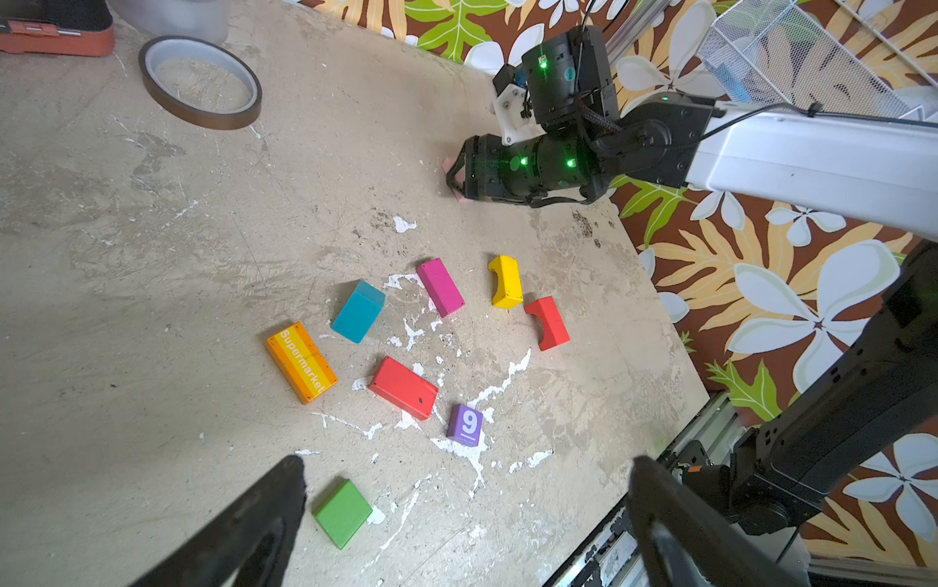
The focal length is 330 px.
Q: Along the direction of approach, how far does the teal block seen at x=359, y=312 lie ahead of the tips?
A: 7.9 inches
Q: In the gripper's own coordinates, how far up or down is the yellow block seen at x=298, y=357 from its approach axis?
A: Down: 3.0 inches
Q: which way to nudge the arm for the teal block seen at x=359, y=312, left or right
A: Left
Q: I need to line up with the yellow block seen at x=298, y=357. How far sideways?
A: Left: 5.2 inches
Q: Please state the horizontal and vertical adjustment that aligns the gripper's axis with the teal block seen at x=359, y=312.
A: Left: 3.7 inches, down: 2.6 inches
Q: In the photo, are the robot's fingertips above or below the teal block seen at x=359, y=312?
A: Below
